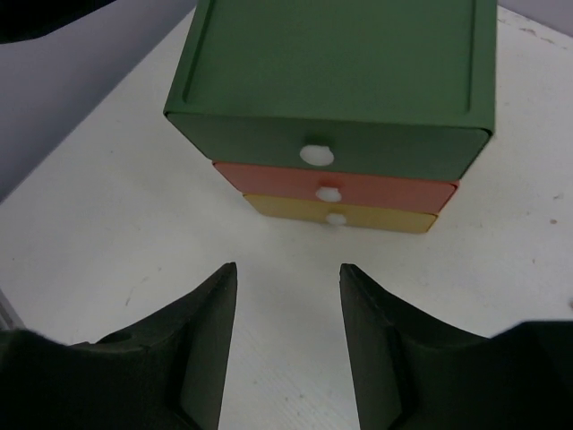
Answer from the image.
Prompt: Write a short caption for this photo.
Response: Gripper facing a colourful set of drawers

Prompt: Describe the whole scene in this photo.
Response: A small chest with a green top and stacked green, red and yellow drawers, each with a round white knob, stands on a pale, speckled surface. Two dark gripper fingers reach in from the bottom of the photo. Another dark shape cuts across the top left corner.

Prompt: What's the range from the camera to the drawer chest @ x=340, y=81? Round it.
Response: About 8 inches from the camera.

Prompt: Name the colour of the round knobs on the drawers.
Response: The knobs are white.

